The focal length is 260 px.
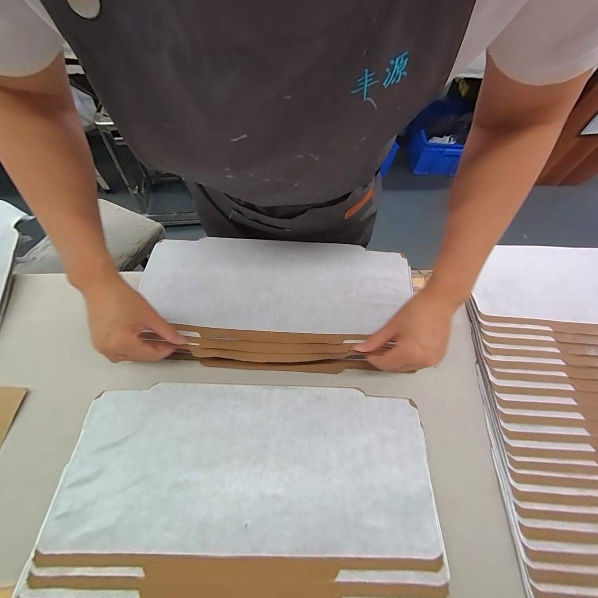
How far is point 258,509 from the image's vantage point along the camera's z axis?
30.2 cm

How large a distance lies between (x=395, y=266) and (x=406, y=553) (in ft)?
1.226

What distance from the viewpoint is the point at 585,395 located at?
0.366 m

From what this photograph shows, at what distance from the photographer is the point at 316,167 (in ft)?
0.818

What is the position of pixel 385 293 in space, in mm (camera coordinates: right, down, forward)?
(141, -9, 427)

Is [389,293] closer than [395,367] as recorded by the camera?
No

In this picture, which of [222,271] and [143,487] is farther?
[222,271]

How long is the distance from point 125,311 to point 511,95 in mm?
453

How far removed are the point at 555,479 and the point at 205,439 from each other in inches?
17.30

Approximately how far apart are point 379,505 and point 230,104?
16.58 inches

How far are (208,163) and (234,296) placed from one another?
218mm

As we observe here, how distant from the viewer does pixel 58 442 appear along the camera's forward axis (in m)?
0.329

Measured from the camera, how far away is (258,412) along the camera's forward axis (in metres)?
0.351

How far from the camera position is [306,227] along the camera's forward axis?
0.445 metres

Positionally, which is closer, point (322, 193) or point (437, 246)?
point (322, 193)

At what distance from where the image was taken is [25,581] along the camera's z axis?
261 millimetres

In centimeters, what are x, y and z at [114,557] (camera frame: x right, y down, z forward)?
(-19.6, 27.4, 27.9)

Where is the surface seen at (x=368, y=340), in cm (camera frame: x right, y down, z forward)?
(9.1, 5.3, 34.1)

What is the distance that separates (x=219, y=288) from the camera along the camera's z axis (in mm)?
418

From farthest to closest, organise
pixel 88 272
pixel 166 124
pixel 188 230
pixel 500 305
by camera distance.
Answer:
pixel 188 230
pixel 500 305
pixel 88 272
pixel 166 124

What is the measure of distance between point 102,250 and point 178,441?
249 mm

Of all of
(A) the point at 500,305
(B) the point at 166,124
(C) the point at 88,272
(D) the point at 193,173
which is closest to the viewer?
(B) the point at 166,124

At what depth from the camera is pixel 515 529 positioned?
304 millimetres
